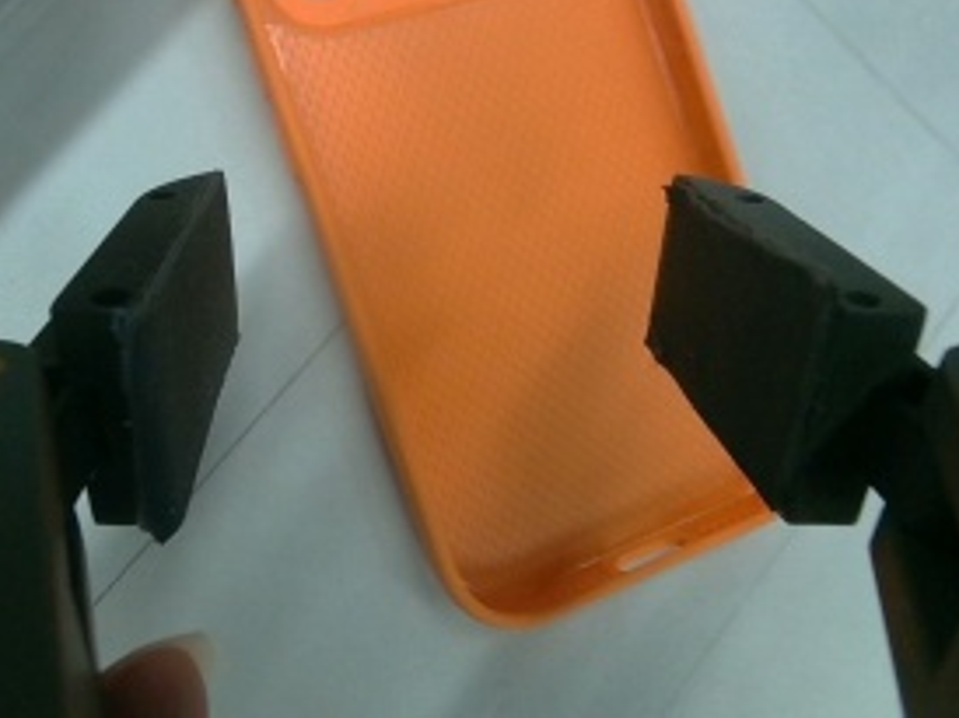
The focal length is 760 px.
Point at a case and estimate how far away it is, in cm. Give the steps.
Location: (498, 141)
Edge pixels: (331, 263), (725, 137)
Size in the image = sqrt((725 - 331)^2 + (263 - 137)^2) = 414 px
Actual size ≈ 7.7 cm
Depth = focal length * actual size / size in the image = 760 * 7.7 / 414 = 14.1 cm
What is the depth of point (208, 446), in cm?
12.9
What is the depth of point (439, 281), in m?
0.133
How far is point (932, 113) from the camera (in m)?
0.157
